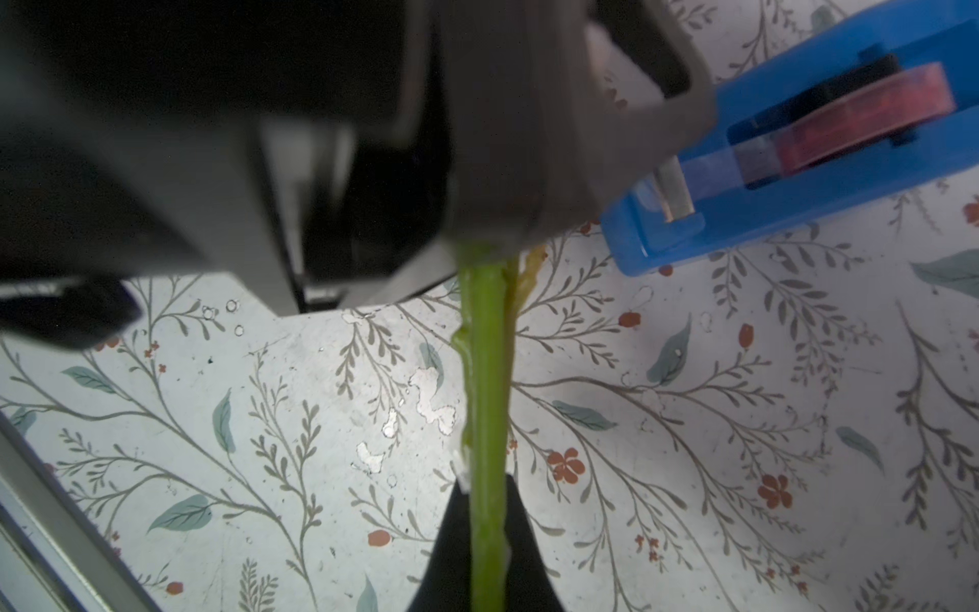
Does the dispenser at pixel (795, 211) lie to the right of the claw here?
Yep.
Gripper should approach the dispenser at pixel (795, 211). Up or down in the image?
Up.
Image-frame direction for moving the red tape roll at pixel (869, 113) into line with the gripper: left or right?
Left.
